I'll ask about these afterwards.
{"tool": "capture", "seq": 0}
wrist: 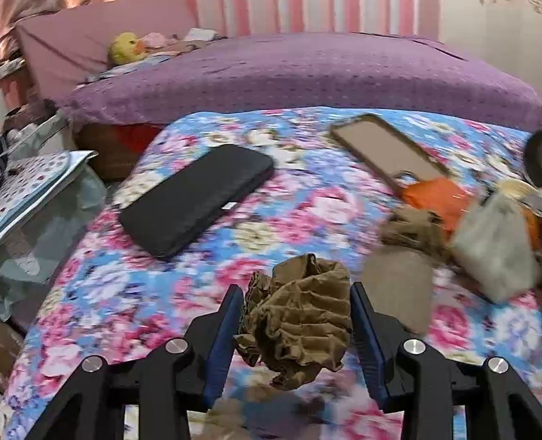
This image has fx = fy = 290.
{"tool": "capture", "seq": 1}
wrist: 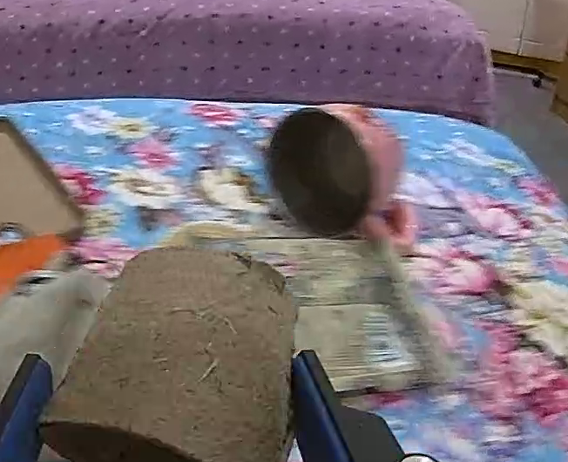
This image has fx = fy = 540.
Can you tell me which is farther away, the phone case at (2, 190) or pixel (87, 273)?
phone case at (2, 190)
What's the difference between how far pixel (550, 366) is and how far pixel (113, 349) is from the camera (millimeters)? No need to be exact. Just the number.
156
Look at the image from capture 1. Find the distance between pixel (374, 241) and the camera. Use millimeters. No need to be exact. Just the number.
312
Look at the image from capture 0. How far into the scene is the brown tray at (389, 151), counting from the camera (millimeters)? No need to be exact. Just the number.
302
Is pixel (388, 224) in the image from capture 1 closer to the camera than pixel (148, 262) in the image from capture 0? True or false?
False.
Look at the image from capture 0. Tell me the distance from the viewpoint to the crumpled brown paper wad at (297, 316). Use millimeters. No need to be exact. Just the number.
90
